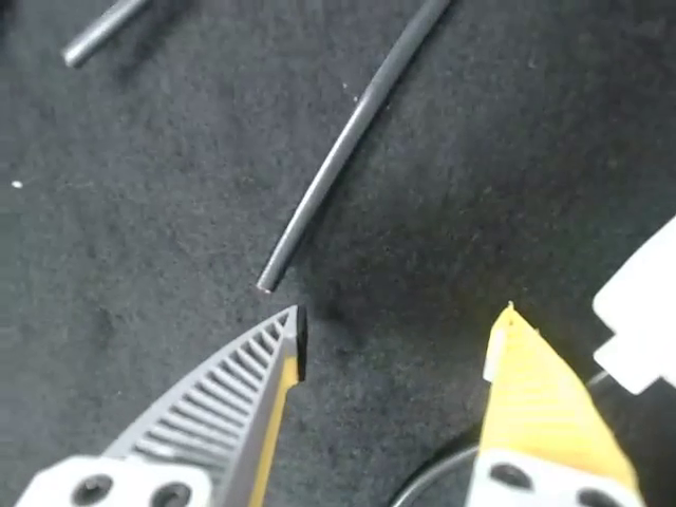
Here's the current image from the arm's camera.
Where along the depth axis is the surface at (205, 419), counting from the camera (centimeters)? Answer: 8.8 cm
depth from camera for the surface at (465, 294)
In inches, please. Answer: 4.6 in
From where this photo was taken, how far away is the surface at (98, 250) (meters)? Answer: 0.134 m
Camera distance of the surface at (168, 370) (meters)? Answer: 0.137 m
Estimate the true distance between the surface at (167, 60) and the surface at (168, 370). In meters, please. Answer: 0.084 m
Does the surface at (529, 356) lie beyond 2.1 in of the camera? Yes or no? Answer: Yes
